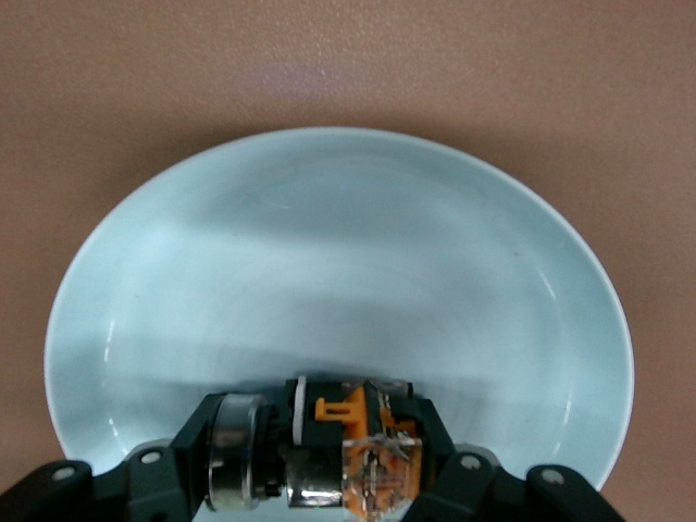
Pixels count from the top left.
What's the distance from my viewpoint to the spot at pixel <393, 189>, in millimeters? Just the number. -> 121
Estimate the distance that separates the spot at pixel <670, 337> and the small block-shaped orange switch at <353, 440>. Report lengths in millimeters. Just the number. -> 114
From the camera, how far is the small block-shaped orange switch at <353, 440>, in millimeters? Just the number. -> 124
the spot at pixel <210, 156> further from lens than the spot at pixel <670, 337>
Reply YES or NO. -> NO.
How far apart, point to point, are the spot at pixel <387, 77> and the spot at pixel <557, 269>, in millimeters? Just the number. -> 74
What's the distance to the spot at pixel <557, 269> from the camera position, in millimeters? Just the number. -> 124
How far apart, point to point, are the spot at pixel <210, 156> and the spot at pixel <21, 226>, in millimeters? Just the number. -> 75
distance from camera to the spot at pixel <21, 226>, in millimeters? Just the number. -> 131
